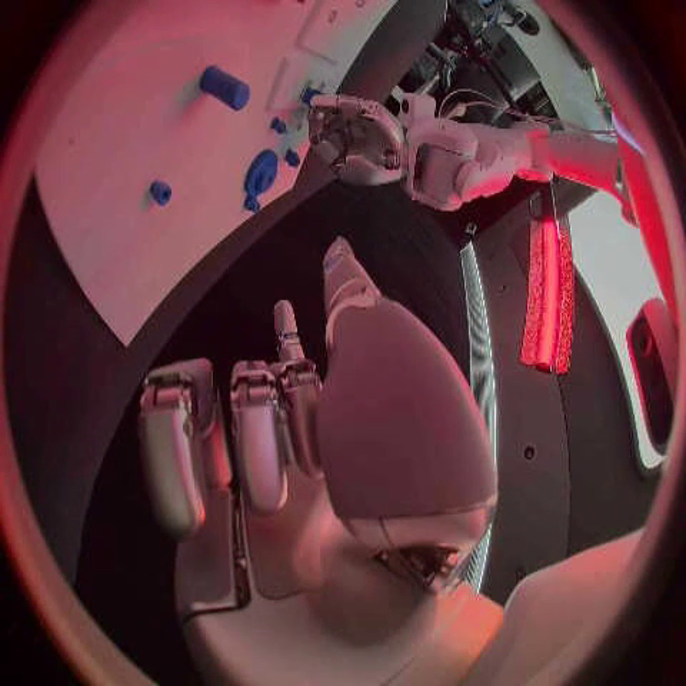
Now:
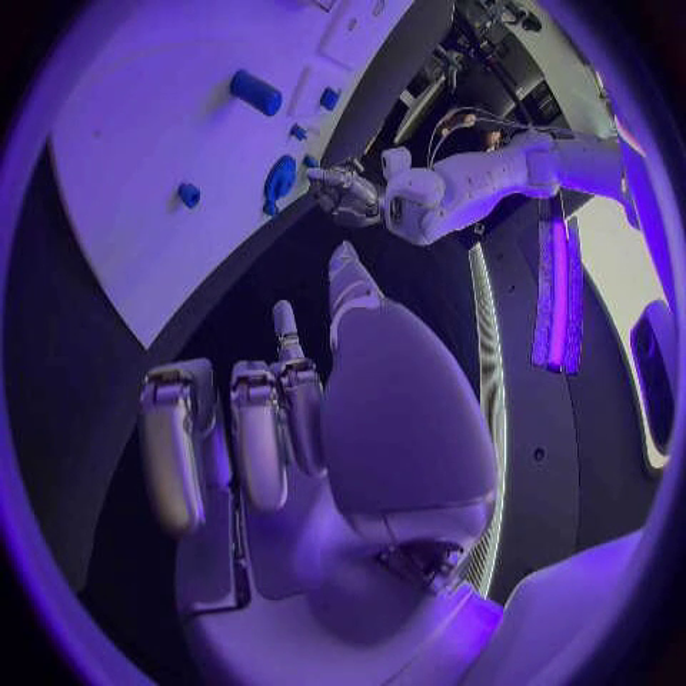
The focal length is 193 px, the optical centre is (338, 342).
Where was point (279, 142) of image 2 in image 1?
[258, 136]
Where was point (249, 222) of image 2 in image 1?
[229, 217]
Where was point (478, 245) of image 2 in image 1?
[469, 245]
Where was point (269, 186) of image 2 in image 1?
[249, 181]
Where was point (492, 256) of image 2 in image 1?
[483, 256]
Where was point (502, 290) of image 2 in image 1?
[493, 290]
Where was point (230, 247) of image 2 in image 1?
[209, 244]
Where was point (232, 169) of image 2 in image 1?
[206, 164]
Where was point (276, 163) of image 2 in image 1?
[256, 158]
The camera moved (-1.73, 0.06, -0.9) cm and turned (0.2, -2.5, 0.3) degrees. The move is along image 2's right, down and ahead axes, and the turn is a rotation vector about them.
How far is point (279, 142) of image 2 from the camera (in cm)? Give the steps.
In image 1: (258, 136)
Lens distortion: too large to triangulate
Depth by eye ≈ 18.6 cm
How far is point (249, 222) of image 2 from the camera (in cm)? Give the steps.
In image 1: (229, 217)
Lens distortion: too large to triangulate
Depth by eye ≈ 25.4 cm
